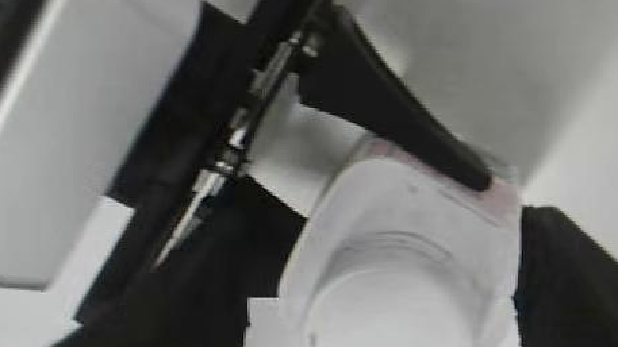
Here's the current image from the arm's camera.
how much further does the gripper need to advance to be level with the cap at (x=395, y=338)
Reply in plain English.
Projected onto the approach axis, the distance from the fingertips to the cap at (x=395, y=338) comes to 11 mm.
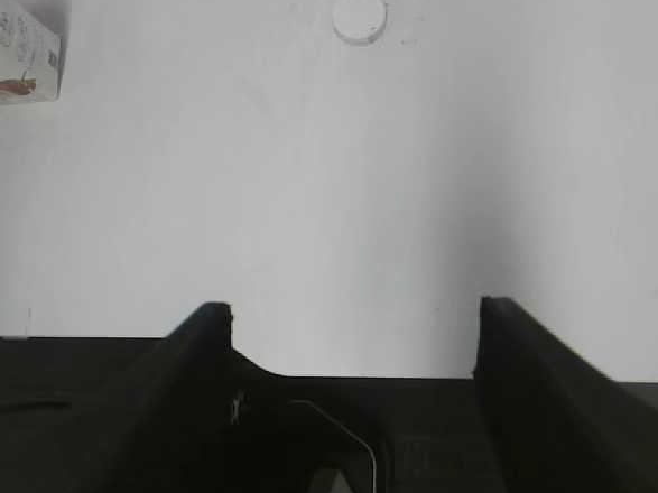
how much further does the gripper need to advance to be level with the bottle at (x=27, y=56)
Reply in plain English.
Projected onto the approach axis, the distance from the fingertips to the bottle at (x=27, y=56) comes to 295 mm.
